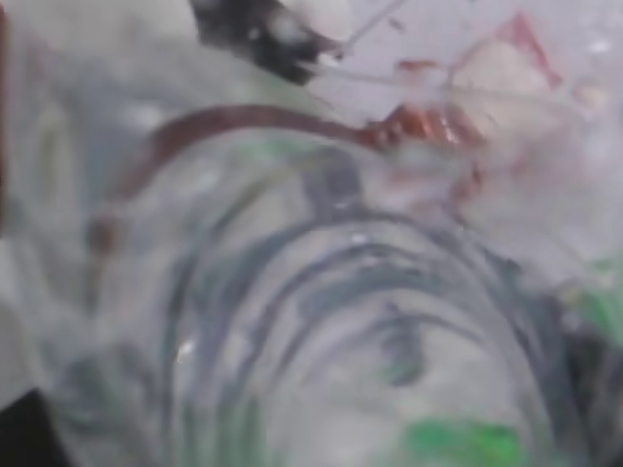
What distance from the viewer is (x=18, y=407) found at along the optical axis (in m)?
0.08

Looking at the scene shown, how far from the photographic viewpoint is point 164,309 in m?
0.10

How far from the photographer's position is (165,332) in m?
0.10

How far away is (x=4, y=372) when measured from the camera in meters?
0.20

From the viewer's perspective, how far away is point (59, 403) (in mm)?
83

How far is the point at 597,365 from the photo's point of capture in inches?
3.41

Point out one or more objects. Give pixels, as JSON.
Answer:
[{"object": "cestbon", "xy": [354, 292]}]

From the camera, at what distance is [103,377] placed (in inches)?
3.45

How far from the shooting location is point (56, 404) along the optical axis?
8.2 cm
